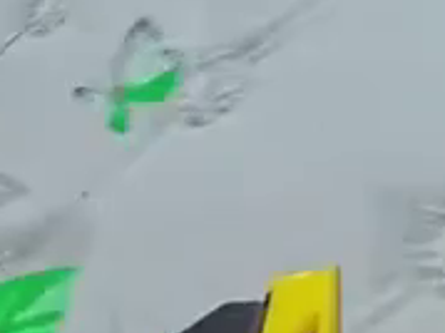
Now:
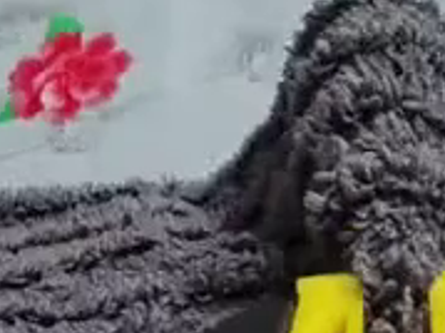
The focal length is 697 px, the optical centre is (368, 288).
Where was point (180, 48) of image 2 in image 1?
out of view
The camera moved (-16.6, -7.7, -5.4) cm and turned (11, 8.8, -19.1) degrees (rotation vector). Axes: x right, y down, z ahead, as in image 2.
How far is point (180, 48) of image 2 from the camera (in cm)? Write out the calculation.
Match in image 1: out of view, so can't triangulate
Depth ≈ 40.3 cm
